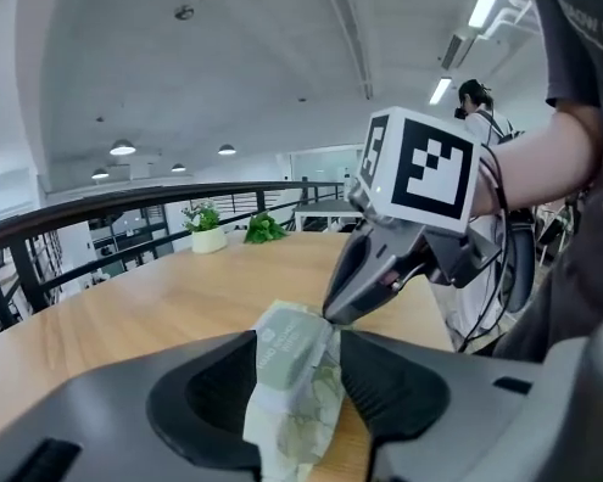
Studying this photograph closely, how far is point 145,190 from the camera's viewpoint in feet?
2.003

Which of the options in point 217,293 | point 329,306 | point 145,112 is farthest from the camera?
point 145,112

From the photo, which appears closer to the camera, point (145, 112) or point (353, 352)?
point (353, 352)

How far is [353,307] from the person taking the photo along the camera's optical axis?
0.157 meters

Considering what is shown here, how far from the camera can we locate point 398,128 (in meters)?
0.093

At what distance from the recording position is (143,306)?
11.74 inches

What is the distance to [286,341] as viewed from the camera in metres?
0.146

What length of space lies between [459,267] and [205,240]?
2.173 ft

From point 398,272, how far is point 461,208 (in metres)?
0.065

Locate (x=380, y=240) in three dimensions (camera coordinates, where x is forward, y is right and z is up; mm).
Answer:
(150, 67, 1)

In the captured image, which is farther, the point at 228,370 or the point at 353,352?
the point at 353,352

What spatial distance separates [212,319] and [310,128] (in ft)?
17.334

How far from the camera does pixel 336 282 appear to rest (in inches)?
7.52

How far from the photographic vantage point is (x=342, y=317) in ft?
0.549

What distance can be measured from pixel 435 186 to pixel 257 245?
61.3 centimetres

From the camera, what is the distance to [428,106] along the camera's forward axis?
135.72 inches

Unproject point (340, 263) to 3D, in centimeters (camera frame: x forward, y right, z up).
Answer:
(19.6, 4.2, -2.4)

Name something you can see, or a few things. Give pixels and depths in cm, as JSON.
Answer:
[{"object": "pack", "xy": [294, 399], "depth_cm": 9.9}]
